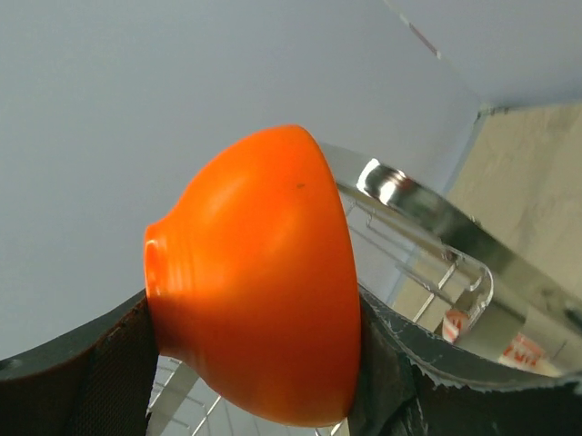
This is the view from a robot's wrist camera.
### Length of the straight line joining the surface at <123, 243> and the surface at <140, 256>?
roughly 1.2 in

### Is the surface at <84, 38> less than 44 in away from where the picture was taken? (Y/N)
Y.

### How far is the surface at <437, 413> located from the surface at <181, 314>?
Close to 2.9 in.

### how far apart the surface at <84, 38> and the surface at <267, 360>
Somewhere around 22.4 in.

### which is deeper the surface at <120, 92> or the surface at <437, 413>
It's the surface at <120, 92>.

